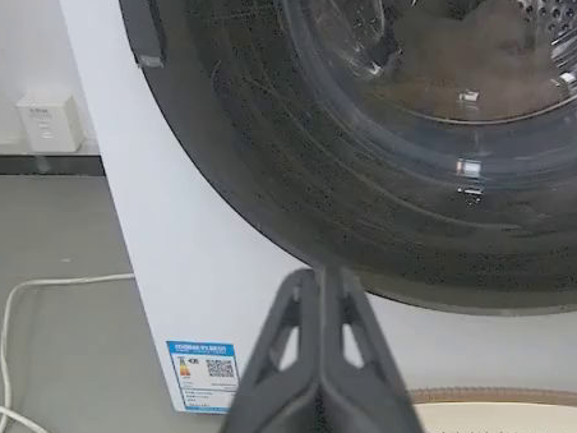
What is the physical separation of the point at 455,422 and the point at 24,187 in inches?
37.16

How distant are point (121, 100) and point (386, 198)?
0.679 ft

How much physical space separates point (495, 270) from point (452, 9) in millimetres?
193

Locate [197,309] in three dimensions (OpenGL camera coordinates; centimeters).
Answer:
(-8.5, -8.8, -58.8)

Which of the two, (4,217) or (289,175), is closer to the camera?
(289,175)

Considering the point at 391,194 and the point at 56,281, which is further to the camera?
the point at 56,281

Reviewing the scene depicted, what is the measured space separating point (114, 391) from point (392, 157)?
18.85 inches

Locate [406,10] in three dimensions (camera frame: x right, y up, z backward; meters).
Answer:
(0.083, 0.145, -0.444)

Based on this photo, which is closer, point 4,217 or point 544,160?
point 544,160

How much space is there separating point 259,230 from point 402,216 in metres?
0.109

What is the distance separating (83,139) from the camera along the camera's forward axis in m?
1.152

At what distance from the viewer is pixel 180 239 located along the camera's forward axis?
0.542m

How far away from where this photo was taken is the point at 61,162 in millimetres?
1207

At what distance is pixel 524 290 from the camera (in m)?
0.468

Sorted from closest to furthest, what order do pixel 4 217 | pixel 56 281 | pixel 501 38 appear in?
pixel 501 38, pixel 56 281, pixel 4 217

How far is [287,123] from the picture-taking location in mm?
449

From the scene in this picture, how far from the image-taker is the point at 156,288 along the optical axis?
580mm

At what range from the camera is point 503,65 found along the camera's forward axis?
17.80 inches

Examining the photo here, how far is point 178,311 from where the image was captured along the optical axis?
0.592 meters

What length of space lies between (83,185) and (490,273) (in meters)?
0.894

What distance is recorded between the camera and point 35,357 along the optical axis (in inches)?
32.39

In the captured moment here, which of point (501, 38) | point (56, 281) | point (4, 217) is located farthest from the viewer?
point (4, 217)

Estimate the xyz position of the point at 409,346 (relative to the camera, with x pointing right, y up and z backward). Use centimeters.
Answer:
(11.1, -12.2, -57.0)
